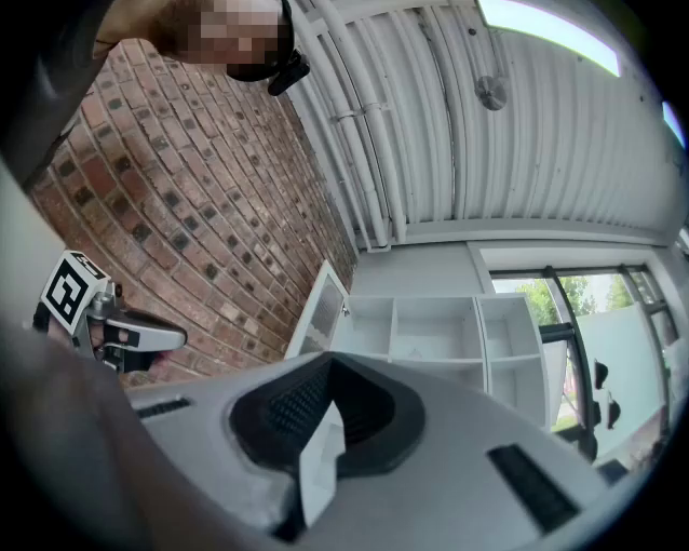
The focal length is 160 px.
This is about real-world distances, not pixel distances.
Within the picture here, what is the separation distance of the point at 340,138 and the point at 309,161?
468 mm

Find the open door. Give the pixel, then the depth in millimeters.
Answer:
[318, 313], 671 millimeters

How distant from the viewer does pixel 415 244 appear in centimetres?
154.0

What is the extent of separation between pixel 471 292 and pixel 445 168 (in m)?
1.008

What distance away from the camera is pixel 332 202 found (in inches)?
43.48

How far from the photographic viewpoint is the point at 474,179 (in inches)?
41.52

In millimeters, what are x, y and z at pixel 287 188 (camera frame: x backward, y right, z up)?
(-685, -263, 407)

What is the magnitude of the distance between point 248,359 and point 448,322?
1.035m

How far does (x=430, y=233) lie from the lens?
1.383 meters

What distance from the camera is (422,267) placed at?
134.5 centimetres

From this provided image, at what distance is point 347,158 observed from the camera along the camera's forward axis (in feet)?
3.864

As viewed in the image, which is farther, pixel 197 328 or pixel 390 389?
pixel 197 328

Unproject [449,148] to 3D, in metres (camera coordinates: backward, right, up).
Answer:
(-0.949, 0.821, 0.979)

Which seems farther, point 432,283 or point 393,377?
point 432,283

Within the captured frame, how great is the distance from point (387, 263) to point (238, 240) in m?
1.281

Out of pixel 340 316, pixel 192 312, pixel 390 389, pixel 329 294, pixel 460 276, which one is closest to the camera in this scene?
pixel 390 389

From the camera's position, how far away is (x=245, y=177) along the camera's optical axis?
1.561ft

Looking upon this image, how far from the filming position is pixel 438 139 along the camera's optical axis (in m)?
0.925
